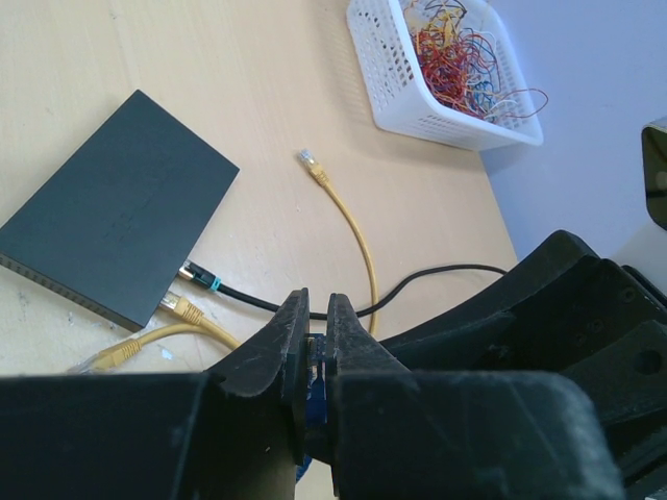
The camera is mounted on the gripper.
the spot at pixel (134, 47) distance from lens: 35.2 cm
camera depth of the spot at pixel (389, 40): 49.8 cm
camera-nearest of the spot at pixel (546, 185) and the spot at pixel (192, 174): the spot at pixel (192, 174)
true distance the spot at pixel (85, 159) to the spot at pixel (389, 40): 38.1 cm
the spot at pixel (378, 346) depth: 9.4 cm
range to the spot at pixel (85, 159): 27.5 cm
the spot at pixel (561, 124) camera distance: 68.1 cm
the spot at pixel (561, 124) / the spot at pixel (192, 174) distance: 62.8 cm
